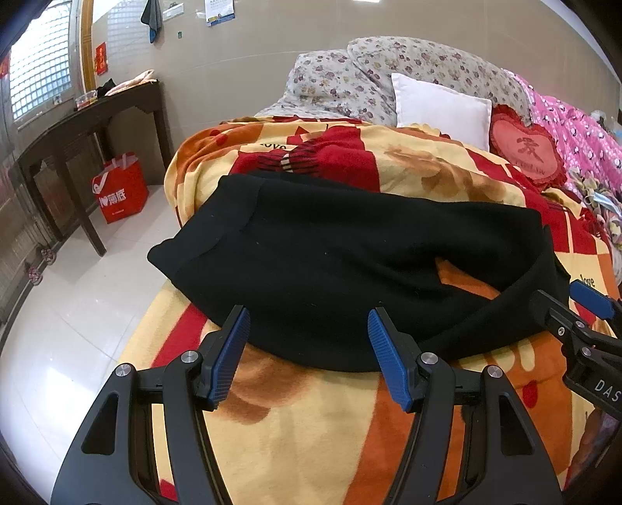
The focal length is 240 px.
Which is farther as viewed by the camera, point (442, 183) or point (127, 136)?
point (127, 136)

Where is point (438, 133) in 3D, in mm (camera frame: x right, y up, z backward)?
(401, 371, -589)

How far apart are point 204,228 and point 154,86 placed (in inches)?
59.32

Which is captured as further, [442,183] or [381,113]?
[381,113]

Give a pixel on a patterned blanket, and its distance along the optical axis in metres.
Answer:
(311,420), 0.142 metres

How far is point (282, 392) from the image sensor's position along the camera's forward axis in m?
0.157

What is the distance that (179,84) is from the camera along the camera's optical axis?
1.049 m

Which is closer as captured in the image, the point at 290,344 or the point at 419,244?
the point at 290,344

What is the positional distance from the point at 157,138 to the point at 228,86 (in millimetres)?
648

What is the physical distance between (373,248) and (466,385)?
174 millimetres

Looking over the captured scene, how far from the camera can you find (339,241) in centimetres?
24.0

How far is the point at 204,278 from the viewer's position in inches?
7.70

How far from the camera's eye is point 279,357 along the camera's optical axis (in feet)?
0.582

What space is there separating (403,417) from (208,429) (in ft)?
0.474

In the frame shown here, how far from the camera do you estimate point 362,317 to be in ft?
0.564

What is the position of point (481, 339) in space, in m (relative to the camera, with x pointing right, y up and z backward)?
(0.140, -0.069, -0.148)

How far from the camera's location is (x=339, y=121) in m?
0.600

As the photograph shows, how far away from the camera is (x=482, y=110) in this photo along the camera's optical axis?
0.594m

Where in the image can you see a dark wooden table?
[89,124]

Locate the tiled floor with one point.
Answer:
(70, 330)
